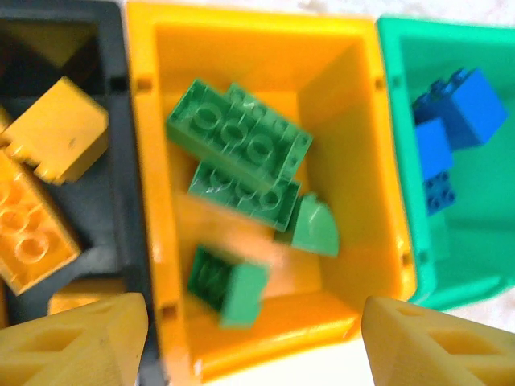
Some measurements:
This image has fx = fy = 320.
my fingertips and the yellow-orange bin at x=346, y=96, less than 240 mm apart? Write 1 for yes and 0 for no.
1
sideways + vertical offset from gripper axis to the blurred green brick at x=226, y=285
left 14 mm and down 40 mm
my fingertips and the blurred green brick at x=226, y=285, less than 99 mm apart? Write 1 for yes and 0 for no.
1
